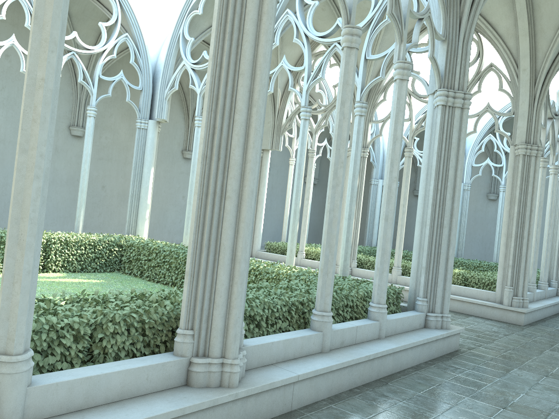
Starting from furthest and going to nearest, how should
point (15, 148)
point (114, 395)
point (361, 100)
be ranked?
point (15, 148) > point (361, 100) > point (114, 395)

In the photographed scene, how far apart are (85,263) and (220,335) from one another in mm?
8085

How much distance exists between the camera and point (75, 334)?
146 inches

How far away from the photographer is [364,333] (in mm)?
6095

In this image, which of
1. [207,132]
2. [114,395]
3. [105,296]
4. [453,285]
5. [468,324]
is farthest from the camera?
[453,285]

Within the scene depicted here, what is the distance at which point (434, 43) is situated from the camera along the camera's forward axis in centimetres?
729

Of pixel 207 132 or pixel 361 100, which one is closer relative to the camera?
pixel 207 132

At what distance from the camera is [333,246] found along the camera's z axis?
5473 mm

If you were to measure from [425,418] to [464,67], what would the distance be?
17.7 feet

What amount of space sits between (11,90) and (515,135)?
14015mm

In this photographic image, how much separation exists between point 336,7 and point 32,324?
12.0 m

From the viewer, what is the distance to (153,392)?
3745mm

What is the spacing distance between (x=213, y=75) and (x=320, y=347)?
124 inches

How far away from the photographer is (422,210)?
25.6 feet

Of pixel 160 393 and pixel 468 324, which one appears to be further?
pixel 468 324

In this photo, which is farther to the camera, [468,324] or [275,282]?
[468,324]

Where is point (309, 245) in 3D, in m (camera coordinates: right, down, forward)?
(1.07, 1.31, 17.43)

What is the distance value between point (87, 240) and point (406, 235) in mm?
19261

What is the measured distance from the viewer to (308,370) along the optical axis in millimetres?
4706

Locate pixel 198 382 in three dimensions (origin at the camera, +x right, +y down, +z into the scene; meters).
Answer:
(-0.66, 1.41, 3.95)

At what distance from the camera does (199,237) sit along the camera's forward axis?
13.2ft

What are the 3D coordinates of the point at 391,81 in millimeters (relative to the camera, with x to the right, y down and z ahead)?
(3187, -3637, 13753)

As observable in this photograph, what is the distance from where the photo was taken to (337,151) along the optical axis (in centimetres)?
549
